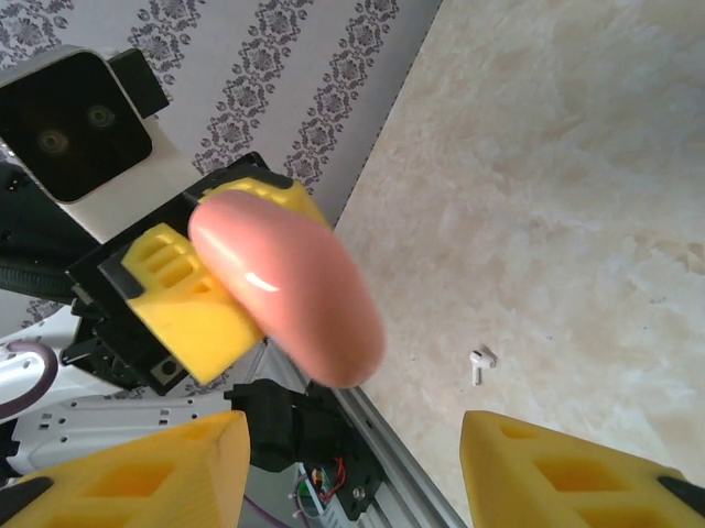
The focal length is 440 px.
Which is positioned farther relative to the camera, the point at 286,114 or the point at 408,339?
the point at 286,114

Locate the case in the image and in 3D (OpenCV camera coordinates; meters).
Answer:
(292, 286), at (-0.013, 0.004, 0.093)

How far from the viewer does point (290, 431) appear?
0.48m

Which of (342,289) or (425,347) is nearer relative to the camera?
(342,289)

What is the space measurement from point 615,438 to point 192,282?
309 mm

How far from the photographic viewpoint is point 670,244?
308 millimetres

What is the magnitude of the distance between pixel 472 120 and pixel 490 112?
2.8 cm

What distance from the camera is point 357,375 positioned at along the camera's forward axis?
4.10 inches

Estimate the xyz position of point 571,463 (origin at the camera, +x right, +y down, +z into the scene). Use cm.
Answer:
(3.6, 3.2, 7.1)

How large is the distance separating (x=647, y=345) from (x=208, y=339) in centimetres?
30.6

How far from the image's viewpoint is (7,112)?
0.13 m

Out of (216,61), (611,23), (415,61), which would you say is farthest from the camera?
(415,61)

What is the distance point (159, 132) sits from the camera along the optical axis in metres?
0.18

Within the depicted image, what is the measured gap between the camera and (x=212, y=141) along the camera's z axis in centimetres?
66.6

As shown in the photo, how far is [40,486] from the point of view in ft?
0.20

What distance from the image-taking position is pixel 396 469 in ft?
1.48

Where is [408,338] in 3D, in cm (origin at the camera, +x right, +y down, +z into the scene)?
(6.4, 8.0, 50.1)

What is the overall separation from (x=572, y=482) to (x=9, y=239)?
0.28 meters
